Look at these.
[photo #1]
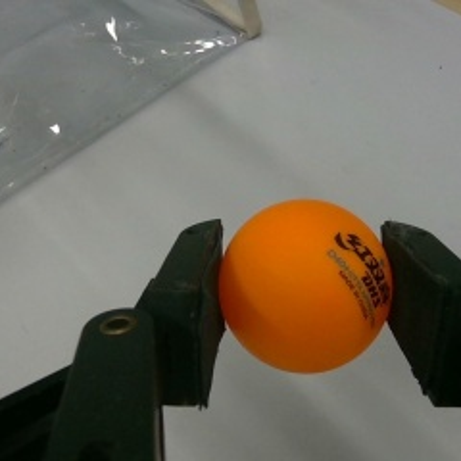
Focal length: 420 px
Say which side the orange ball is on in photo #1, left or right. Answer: Right.
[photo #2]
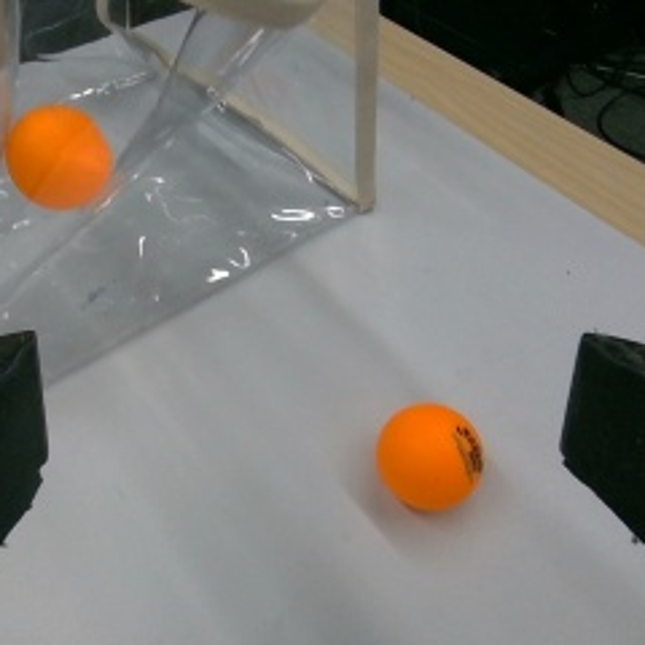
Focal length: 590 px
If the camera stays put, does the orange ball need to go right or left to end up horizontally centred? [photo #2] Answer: Right.
